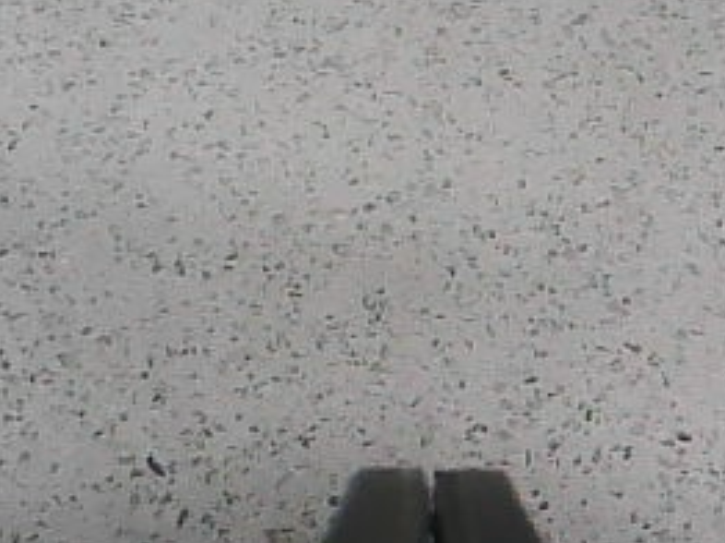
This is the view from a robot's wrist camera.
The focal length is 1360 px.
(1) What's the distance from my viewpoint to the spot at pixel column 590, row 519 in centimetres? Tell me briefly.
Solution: Depth: 29.6 cm.
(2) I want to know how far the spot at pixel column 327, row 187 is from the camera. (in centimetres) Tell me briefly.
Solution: Roughly 33.7 cm from the viewpoint.
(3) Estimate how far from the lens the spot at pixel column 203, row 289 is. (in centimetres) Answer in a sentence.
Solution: The camera is 32.2 cm from the spot at pixel column 203, row 289.
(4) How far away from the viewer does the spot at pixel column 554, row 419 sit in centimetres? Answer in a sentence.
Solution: The depth is 30.7 cm.
